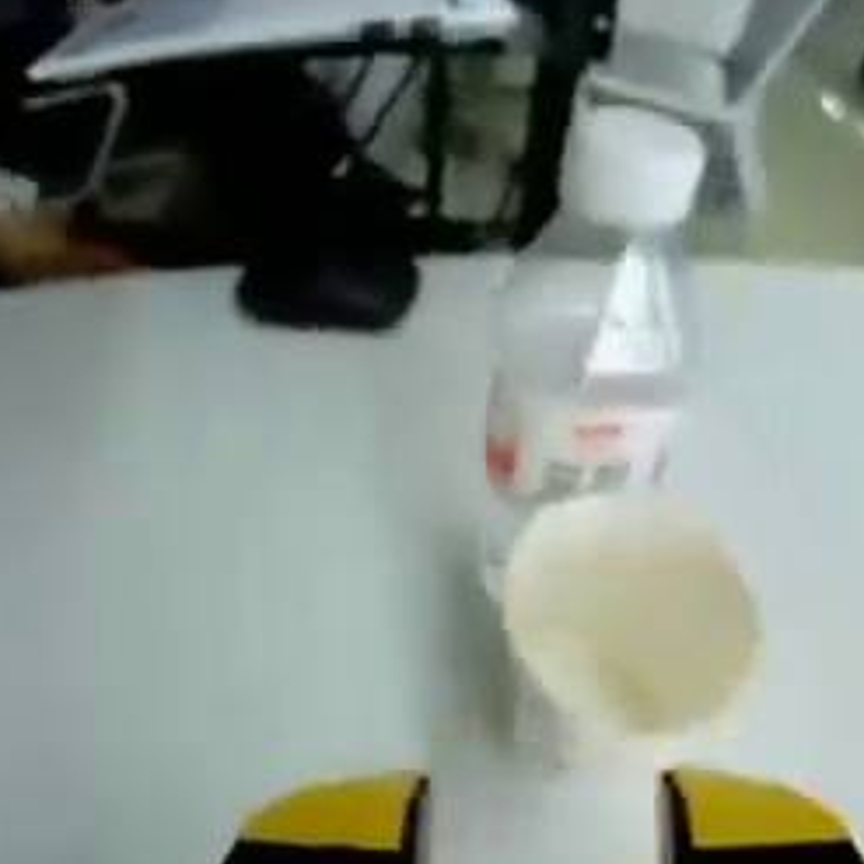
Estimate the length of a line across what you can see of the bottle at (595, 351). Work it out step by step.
True size ≈ 5.0 cm
Opposite edges: (498, 342), (689, 360)
Size in the image = √((689 - 498)² + (360 - 342)²) = 192 px
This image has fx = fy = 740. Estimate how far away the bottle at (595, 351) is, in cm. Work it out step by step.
Distance = focal length × true size / size in the image = 740 × 5.0 / 192 = 19.3 cm
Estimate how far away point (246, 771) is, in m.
0.212
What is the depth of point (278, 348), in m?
0.359
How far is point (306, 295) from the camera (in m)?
0.365
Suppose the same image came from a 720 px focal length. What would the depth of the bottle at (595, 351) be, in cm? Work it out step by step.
Distance = focal length × true size / size in the image = 720 × 5.0 / 192 = 18.8 cm
